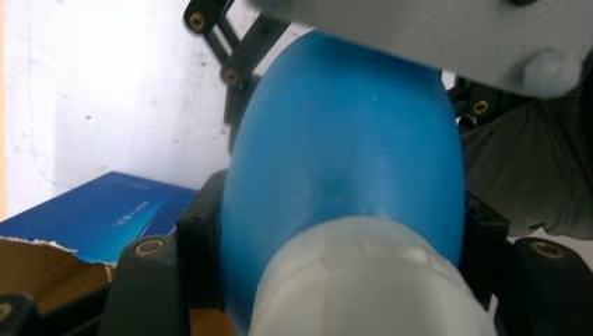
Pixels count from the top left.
How far is the spot at 13,123 from me, looking through this camera?
Answer: That's 351 millimeters.
The spot at 13,123 and the spot at 11,156: distance?
Answer: They're about 41 millimeters apart.
Using depth, how far is the spot at 200,212 from the spot at 378,147?
Answer: Best guess: 48 millimeters.
Has the spot at 115,206 got more than 200 millimeters of space between it and the camera? (yes/no)
Answer: yes
Not the pixel distance, the real one: how far is the spot at 115,206 from the spot at 7,175?
Answer: Best guess: 198 millimeters.
